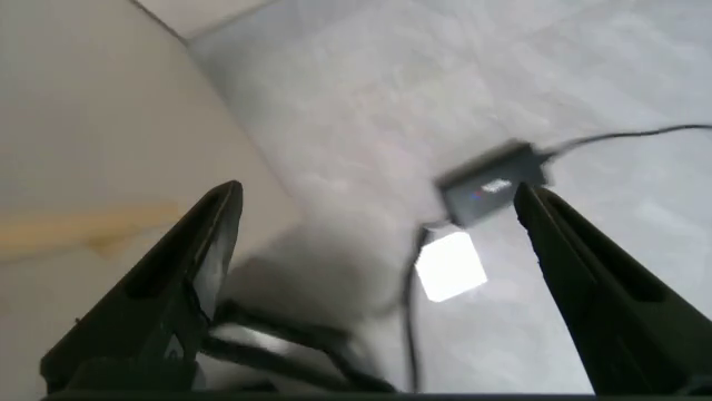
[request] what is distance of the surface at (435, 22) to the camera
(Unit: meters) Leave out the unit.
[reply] 0.683
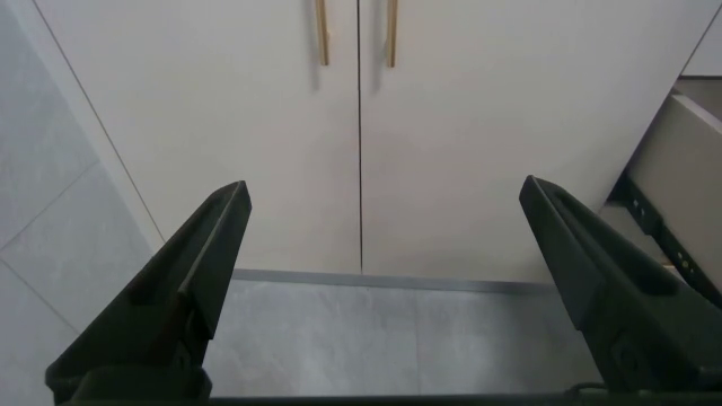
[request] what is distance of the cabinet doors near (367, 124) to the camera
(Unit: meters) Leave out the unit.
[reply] 0.502
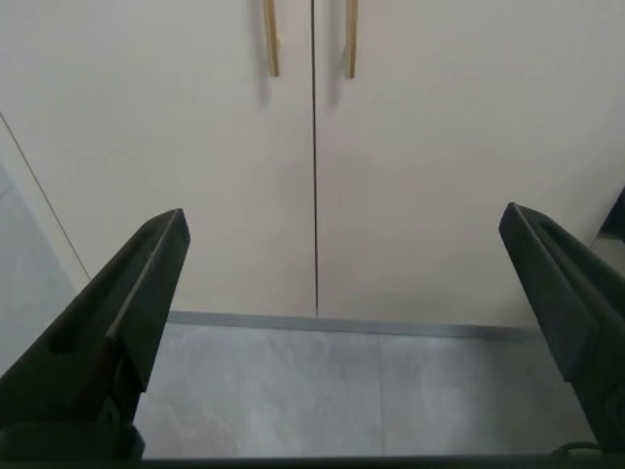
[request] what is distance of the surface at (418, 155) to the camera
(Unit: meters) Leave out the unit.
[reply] 0.504
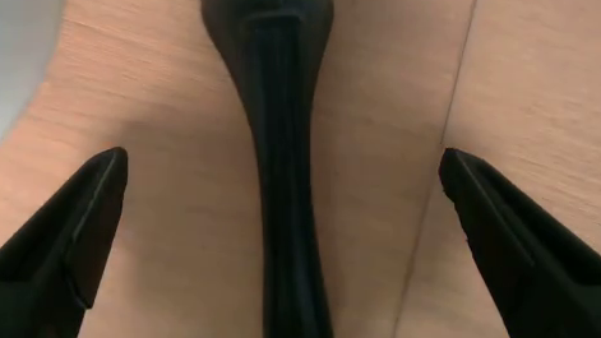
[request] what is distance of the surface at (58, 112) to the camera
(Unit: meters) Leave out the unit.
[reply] 0.150
